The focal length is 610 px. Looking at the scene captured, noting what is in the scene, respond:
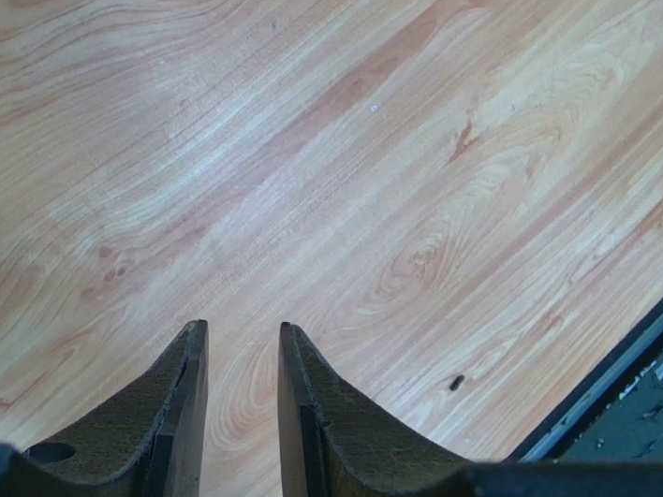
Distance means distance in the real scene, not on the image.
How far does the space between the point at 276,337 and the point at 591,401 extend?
0.264 m

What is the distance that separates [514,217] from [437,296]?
0.215 feet

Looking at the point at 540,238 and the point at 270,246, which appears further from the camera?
the point at 540,238

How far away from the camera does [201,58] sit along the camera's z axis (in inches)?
10.02

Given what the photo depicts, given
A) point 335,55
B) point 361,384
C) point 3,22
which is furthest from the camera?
point 361,384

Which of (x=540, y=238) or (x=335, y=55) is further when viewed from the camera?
(x=540, y=238)

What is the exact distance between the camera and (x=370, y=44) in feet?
0.968

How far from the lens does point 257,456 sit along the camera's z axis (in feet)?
1.033

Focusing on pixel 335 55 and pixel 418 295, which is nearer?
pixel 335 55

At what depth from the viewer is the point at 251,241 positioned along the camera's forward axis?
0.936ft

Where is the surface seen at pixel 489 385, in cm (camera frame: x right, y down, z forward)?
(9.6, 8.5, 39.2)

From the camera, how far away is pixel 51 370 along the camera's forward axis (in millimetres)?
249

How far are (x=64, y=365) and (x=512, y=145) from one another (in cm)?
26.3

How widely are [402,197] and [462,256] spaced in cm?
5.7

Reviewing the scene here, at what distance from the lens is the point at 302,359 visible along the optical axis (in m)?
0.117

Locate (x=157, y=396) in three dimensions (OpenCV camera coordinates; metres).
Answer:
(-0.028, 0.024, 0.093)

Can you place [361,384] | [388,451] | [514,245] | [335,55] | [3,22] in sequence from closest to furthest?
1. [388,451]
2. [3,22]
3. [335,55]
4. [361,384]
5. [514,245]

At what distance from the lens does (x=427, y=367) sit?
36.2 centimetres

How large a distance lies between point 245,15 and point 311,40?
1.32 inches

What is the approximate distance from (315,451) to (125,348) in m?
0.209

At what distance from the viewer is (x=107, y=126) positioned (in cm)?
24.0

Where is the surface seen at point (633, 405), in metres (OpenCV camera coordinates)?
(0.216, 0.115, 0.470)

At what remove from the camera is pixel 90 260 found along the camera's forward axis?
24.8 cm
